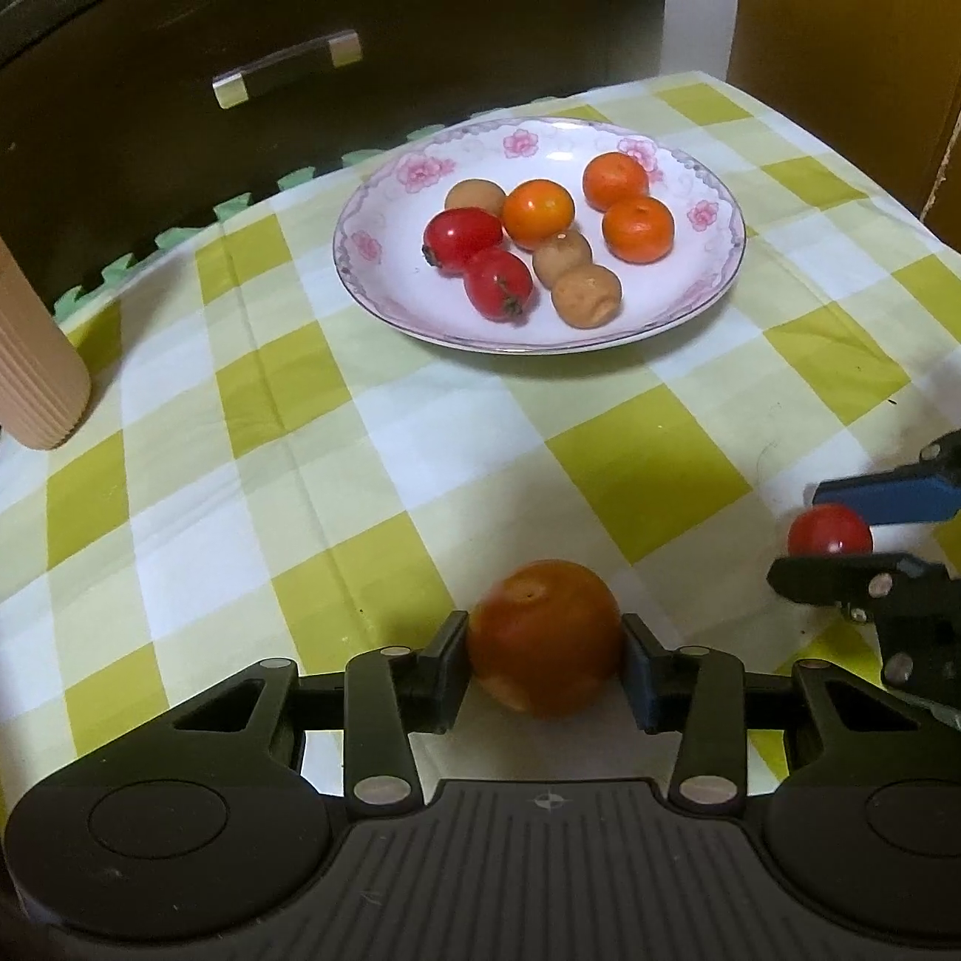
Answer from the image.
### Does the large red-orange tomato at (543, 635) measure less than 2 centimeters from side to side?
No.

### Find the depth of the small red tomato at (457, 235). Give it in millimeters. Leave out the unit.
215

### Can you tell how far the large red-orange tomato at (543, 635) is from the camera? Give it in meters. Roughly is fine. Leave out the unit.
0.13

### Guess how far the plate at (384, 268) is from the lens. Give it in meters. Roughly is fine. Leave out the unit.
0.23

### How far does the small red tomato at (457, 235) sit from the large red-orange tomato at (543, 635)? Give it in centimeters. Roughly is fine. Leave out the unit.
17

